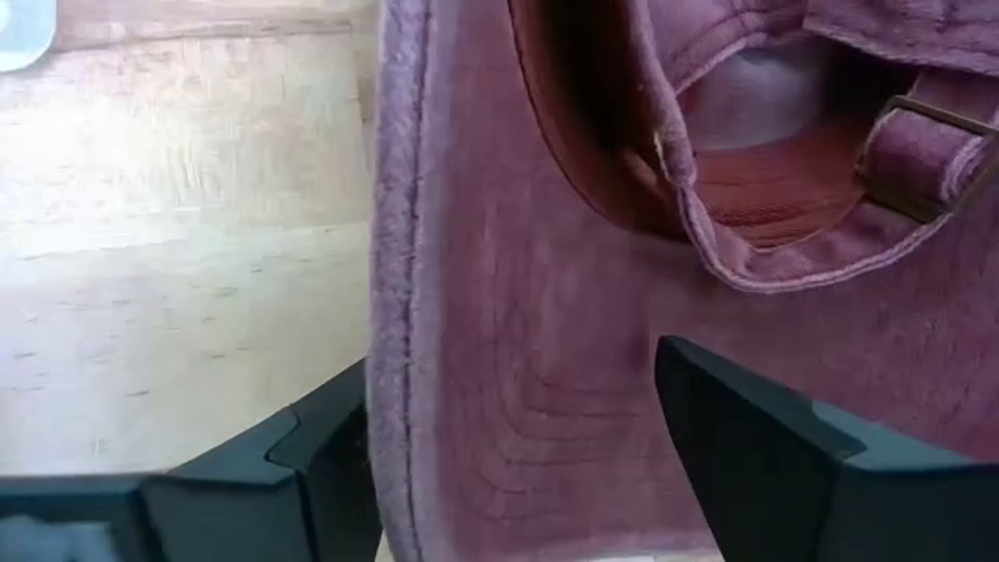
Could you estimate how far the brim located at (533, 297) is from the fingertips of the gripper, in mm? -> 19 millimeters.
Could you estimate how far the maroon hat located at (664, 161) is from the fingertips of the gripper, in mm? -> 48 millimeters.
